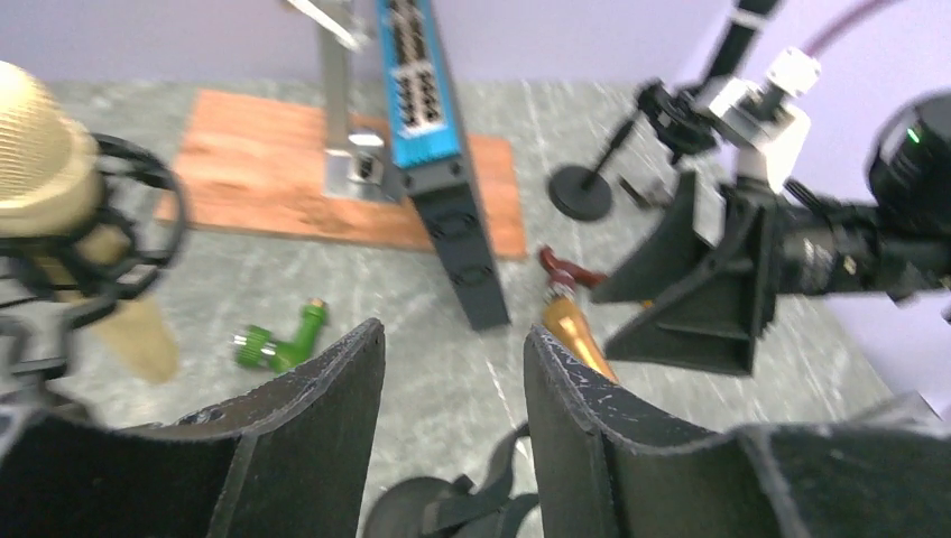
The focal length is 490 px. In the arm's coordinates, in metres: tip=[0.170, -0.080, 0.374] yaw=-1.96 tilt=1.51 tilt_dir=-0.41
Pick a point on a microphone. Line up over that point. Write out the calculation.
Microphone: at (67, 235)
Going straight down, the gripper lands at: (353, 513)
Gap right in the picture: about -0.141 m
Gap up in the picture: about 0.043 m
Picture right, in the arm's axes = (cos(yaw), sin(yaw)) = (cos(-1.96), sin(-1.96)) = (-0.379, -0.925)
Picture up, in the arm's axes = (-sin(yaw), cos(yaw)) = (0.925, -0.379)
Move = gap right * picture right + gap up * picture up = -0.141 * (-0.379, -0.925) + 0.043 * (0.925, -0.379) = (0.093, 0.114) m
New position = tip + move = (0.170, -0.080) + (0.093, 0.114) = (0.263, 0.034) m
Distance to move = sqrt(0.093^2 + 0.114^2) = 0.147 m
Lined up already (within 0.02 m)? 0.147 >= 0.02, so no
